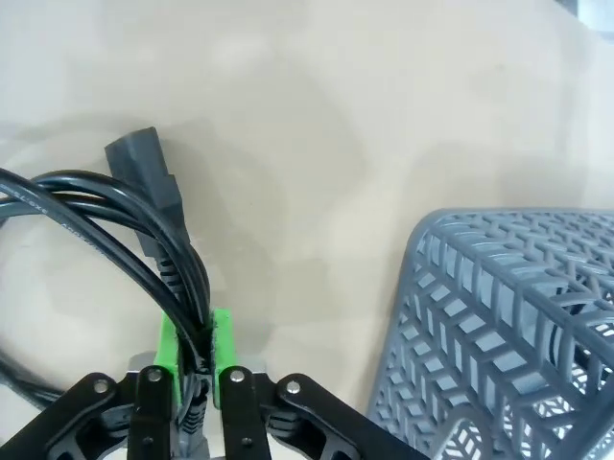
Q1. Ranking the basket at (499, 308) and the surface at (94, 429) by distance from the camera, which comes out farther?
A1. The basket at (499, 308).

